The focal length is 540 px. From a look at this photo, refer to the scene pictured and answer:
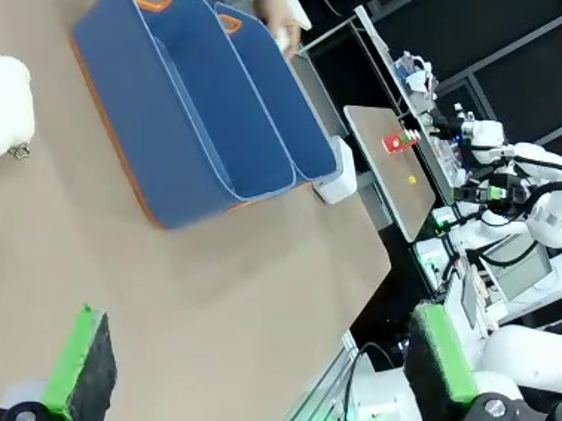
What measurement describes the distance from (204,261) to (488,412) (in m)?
0.496

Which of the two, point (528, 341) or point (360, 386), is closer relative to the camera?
point (528, 341)

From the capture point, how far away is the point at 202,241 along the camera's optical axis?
59.4 cm

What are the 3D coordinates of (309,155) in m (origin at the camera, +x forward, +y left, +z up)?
(0.856, -0.047, 0.087)

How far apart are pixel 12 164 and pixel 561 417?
1.355ft

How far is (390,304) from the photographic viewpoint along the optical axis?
2032 millimetres

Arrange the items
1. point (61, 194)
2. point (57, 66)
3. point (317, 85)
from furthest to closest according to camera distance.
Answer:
point (317, 85), point (57, 66), point (61, 194)

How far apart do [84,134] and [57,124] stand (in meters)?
0.033

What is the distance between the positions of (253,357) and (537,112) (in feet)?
13.464

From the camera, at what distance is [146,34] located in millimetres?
484

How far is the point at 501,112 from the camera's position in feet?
13.489

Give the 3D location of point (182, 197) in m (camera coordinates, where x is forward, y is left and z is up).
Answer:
(0.503, 0.093, 0.012)

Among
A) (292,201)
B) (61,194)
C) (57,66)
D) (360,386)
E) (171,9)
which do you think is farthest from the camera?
(360,386)

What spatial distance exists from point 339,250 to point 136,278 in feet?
1.752

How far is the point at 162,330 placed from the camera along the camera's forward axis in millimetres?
474

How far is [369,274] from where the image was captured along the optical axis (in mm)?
1038

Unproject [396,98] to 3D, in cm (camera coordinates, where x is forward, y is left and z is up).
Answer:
(434.2, -96.4, 91.1)

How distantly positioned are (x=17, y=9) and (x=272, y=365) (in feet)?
1.568

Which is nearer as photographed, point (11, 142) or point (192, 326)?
point (11, 142)

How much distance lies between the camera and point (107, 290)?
435 mm

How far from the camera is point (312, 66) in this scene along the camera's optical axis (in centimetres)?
463.5

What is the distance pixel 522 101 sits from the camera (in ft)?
13.160

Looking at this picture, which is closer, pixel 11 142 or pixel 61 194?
pixel 11 142
